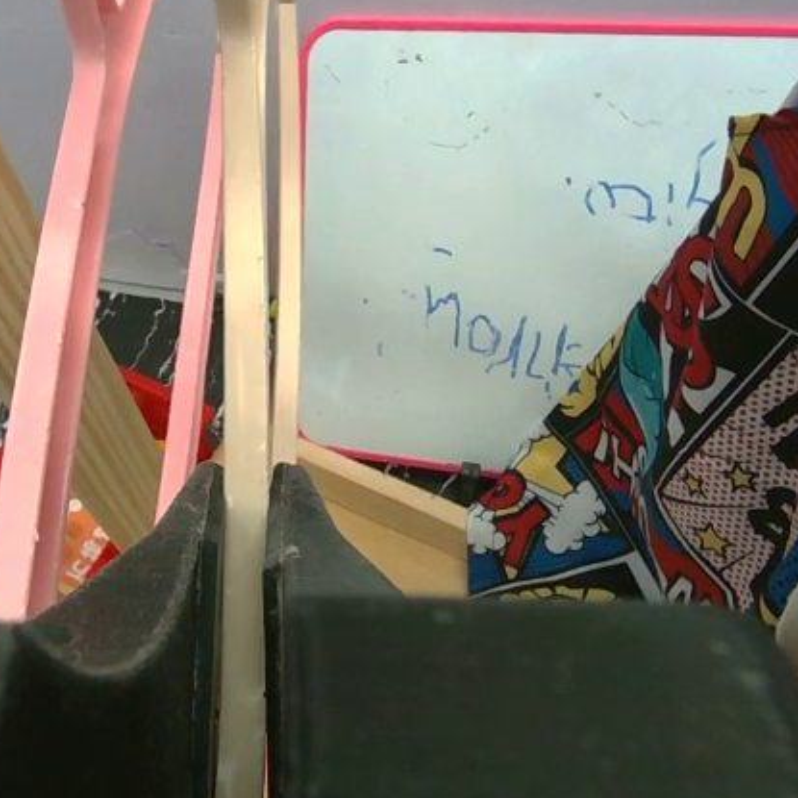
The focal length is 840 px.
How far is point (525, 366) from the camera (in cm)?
56.1
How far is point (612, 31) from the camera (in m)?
0.478
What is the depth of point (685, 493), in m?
0.371
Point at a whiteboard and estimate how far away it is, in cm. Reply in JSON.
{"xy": [518, 145], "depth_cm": 51.4}
